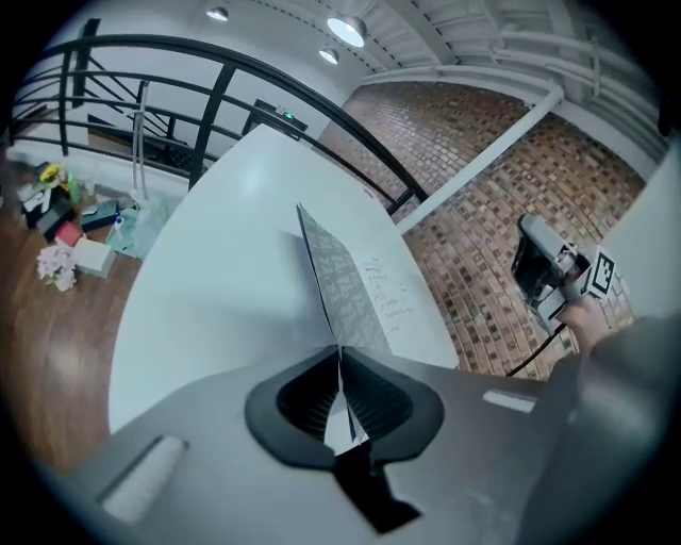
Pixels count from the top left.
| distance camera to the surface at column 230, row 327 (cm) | 11.8 |
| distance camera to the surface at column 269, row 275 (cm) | 17.2 |
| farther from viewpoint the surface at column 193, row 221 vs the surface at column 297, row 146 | surface at column 297, row 146 |
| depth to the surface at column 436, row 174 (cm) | 118.0 |
